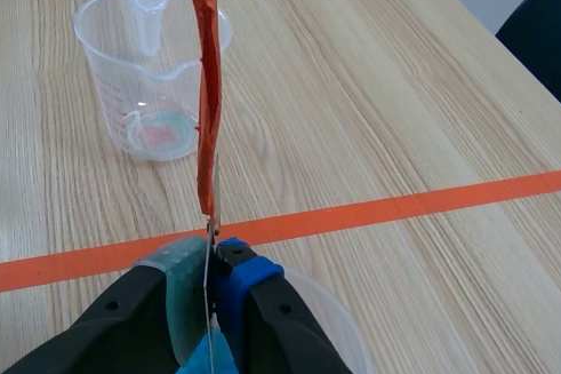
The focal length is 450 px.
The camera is 0.248 metres above the work surface.
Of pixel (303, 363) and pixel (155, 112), pixel (303, 363) is higher.
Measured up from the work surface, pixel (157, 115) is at 0.050 metres.
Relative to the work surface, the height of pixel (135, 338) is 0.162 metres.
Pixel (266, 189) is 0.000 metres above the work surface.
